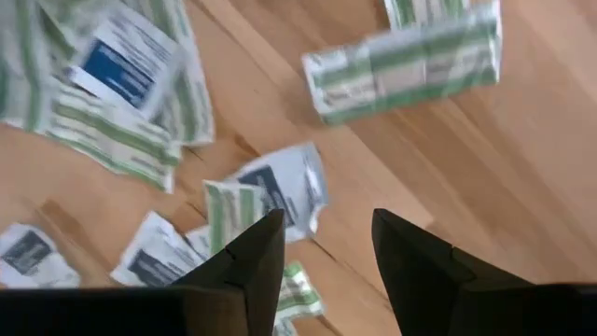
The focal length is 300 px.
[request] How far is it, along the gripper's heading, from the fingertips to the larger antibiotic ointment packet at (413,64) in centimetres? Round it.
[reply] 5 centimeters forward.
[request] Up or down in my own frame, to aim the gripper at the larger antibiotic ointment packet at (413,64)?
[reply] Go up.
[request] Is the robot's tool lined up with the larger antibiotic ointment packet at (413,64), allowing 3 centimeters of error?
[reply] no
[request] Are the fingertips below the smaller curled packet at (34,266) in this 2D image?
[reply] No.
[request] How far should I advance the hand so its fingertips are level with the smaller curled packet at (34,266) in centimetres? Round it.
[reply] 7 centimeters from the fingertips.
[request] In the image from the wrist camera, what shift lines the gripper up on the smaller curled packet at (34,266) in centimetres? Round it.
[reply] Shift it 19 centimeters left and 8 centimeters down.
